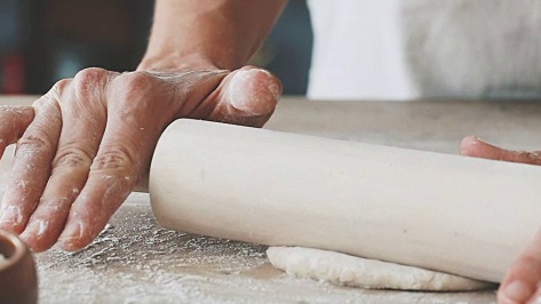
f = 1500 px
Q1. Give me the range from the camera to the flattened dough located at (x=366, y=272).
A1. 81.8 centimeters

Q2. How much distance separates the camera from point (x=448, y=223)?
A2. 80.8 centimeters

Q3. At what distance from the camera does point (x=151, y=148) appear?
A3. 92.8 centimeters

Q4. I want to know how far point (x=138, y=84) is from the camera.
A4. 94.9 centimeters

